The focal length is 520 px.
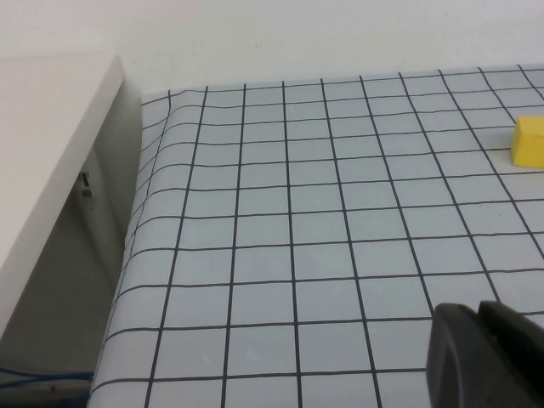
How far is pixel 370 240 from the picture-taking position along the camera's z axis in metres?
0.443

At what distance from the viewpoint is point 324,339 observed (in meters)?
0.367

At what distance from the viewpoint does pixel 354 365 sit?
351 mm

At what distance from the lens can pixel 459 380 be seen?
0.090 m

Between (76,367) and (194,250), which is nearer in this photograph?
(194,250)

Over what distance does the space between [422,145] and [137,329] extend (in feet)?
1.140

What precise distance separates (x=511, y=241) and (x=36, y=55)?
1.921 feet

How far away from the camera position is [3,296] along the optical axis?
1.211 ft

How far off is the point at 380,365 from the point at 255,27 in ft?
1.465

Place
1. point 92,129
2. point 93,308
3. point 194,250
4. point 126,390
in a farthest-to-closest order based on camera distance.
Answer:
point 93,308 → point 92,129 → point 194,250 → point 126,390

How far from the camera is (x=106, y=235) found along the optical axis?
0.757m

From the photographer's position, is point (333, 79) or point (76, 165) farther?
point (333, 79)

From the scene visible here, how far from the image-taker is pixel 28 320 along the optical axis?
0.891 meters

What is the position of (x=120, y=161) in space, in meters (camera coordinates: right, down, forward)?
(-0.225, -0.070, 0.759)

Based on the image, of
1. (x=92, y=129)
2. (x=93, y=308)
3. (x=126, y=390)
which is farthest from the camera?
(x=93, y=308)

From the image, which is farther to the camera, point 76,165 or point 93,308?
point 93,308

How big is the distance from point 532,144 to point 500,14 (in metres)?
0.225

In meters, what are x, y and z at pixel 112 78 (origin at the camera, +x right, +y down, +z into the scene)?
(-0.196, -0.158, 0.631)

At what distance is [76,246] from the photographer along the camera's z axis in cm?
77.0

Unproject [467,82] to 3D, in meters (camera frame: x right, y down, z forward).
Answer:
(0.245, -0.161, 0.659)

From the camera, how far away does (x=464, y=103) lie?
0.618 m

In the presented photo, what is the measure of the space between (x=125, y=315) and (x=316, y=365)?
0.149 meters

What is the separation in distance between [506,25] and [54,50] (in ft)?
1.837
